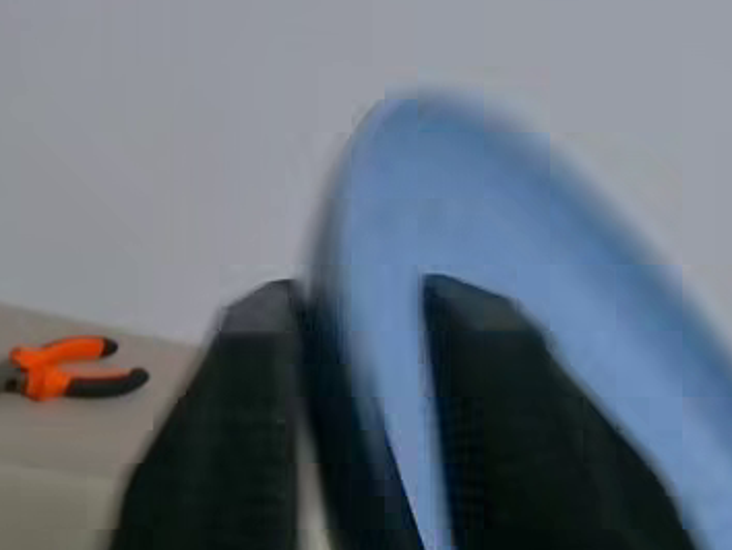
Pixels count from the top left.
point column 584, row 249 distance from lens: 216 mm
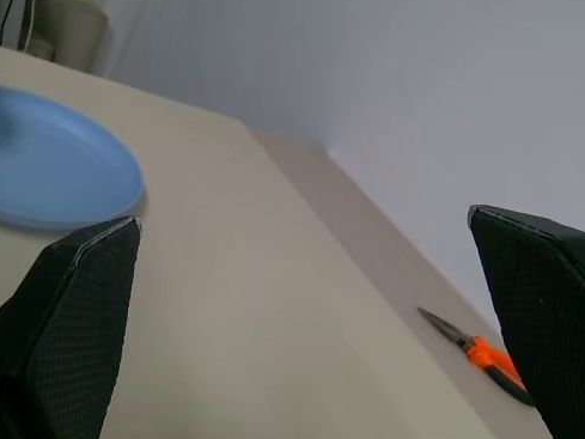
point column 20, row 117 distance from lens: 421 mm
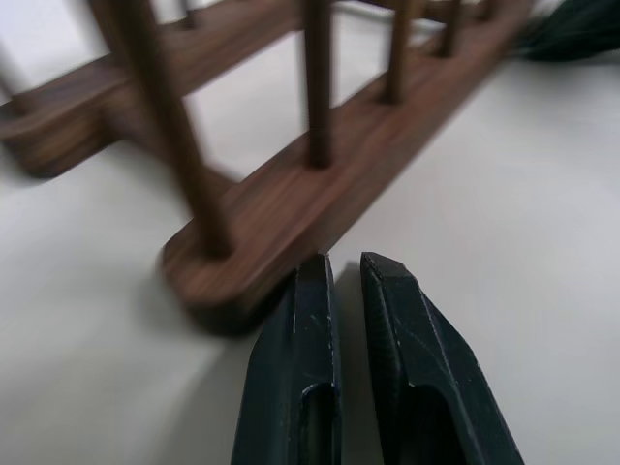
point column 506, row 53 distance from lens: 175 mm
